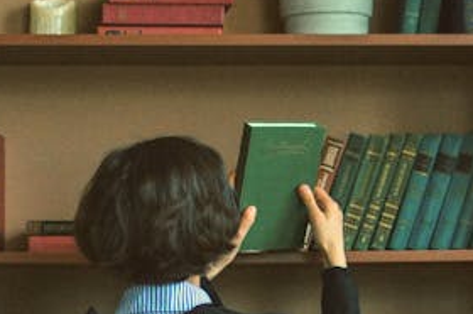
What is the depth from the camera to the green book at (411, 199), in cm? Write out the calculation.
Opposite edges: (432, 134), (396, 250)
Physical size across the view ≈ 24.2 cm
Apparent size = √((432 − 396)² + (250 − 134)²) = 121 px
Focal length ≈ 1410 px
Distance = focal length × physical size ÷ apparent size = 1410 × 24.2 ÷ 121 = 282.0 cm
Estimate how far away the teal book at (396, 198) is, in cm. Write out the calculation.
Opposite edges: (411, 134), (374, 250)
Physical size across the view ≈ 24.3 cm
Apparent size = √((411 − 374)² + (250 − 134)²) = 122 px
Distance = focal length × physical size ÷ apparent size = 1410 × 24.3 ÷ 122 = 280.8 cm
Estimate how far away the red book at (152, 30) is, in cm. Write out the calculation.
Opposite edges: (96, 30), (223, 32)
Physical size across the view ≈ 25.3 cm
Apparent size = √((223 − 96)² + (32 − 30)²) = 127 px
Distance = focal length × physical size ÷ apparent size = 1410 × 25.3 ÷ 127 = 280.9 cm
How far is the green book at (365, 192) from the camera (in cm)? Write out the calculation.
Opposite edges: (381, 134), (346, 249)
Physical size across the view ≈ 23.8 cm
Apparent size = √((381 − 346)² + (249 − 134)²) = 120 px
Distance = focal length × physical size ÷ apparent size = 1410 × 23.8 ÷ 120 = 279.6 cm
